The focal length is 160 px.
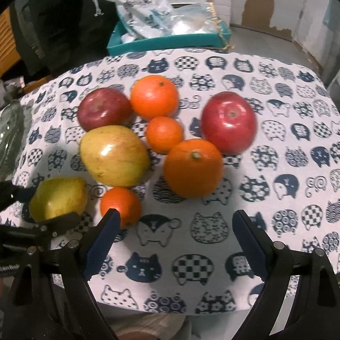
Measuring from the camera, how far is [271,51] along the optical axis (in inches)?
31.41

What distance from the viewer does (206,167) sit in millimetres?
143

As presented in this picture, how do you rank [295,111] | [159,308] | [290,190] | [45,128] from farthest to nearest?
[45,128]
[295,111]
[290,190]
[159,308]

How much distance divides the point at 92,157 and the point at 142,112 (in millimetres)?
86

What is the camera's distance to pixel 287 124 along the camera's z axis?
195 millimetres

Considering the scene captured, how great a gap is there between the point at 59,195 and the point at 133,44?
0.407m

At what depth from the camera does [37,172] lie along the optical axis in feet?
0.642

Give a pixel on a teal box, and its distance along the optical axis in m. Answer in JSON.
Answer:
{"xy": [170, 39], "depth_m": 0.320}

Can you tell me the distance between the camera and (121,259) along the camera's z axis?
151 mm

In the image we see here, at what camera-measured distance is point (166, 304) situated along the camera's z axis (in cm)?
11.7

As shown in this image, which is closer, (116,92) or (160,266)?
(160,266)

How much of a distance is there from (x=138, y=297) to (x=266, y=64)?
0.403m

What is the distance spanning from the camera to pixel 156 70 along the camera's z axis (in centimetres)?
24.5

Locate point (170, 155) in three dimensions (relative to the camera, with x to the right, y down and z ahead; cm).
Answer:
(0.1, -1.4, 15.8)

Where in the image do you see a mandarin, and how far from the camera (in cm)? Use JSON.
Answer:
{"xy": [120, 204], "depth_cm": 14.7}

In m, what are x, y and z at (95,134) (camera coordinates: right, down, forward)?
(-0.075, -0.035, 0.147)

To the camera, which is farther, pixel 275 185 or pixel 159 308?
pixel 275 185

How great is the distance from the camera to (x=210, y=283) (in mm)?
127

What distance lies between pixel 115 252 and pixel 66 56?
2.187 feet
